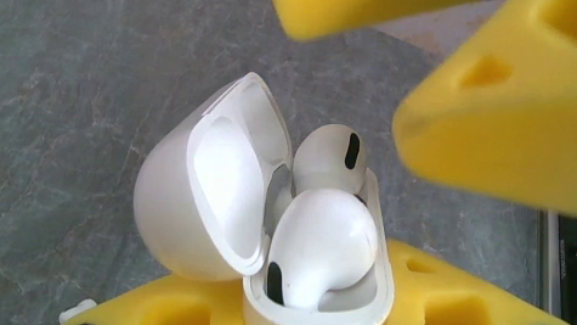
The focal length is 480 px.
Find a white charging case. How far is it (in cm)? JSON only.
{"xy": [202, 203], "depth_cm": 5.6}
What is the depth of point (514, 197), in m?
0.068
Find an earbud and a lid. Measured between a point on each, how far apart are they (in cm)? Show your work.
Earbud: at (326, 237), depth ≈ 6.4 cm
Lid: at (204, 179), depth ≈ 6.1 cm
Gap in the image plane ≈ 1.8 cm
Depth gap = 6.4 - 6.1 = 0.3 cm
Straight-line distance = √(gap in the image plane² + depth gap²) = √(1.8² + 0.3²) = 1.8 cm
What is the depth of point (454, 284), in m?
0.071
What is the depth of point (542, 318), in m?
0.063
